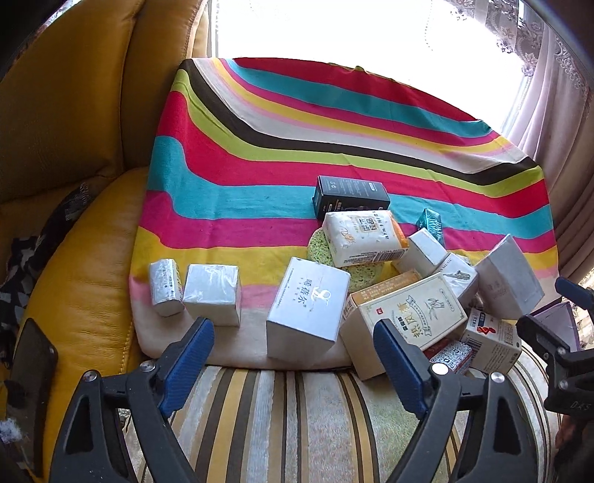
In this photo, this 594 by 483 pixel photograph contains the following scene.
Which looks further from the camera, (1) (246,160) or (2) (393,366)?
(1) (246,160)

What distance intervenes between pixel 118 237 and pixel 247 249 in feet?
0.497

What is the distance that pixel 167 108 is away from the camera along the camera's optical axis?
19.8 cm

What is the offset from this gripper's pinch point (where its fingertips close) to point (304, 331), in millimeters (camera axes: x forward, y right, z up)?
(-26, 6, 0)

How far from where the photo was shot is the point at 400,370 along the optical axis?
0.249ft

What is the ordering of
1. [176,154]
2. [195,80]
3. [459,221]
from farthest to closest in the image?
1. [459,221]
2. [195,80]
3. [176,154]

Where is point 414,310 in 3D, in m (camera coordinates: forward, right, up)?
(0.150, 0.090, -0.040)

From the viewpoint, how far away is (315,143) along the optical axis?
1.271ft

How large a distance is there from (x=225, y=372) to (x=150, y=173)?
0.701 ft

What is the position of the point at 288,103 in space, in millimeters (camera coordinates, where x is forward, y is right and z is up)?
(440, -10, 351)

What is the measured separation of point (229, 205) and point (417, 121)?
0.579m

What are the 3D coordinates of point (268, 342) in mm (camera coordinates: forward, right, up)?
(136, -15, -53)

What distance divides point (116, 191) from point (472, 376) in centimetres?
47.3

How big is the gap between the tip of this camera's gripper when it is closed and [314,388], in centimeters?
6.6

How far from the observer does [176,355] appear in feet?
0.248

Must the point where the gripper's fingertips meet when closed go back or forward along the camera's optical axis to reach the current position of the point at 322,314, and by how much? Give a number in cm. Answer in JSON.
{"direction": "back", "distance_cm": 2.1}

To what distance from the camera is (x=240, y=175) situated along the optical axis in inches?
11.95

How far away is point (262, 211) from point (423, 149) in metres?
0.484

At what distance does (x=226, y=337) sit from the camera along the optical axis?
178 millimetres

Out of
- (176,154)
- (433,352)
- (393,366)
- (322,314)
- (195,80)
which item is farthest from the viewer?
(195,80)

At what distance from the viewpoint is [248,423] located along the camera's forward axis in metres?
0.112

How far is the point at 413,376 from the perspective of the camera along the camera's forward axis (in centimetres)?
6.6

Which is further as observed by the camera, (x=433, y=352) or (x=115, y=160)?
(x=115, y=160)

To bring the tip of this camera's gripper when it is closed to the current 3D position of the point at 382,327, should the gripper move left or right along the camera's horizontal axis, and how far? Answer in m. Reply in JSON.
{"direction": "right", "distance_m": 0.042}

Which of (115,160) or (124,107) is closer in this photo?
(124,107)

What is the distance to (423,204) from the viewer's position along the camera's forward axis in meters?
0.314

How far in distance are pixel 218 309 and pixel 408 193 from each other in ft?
1.070
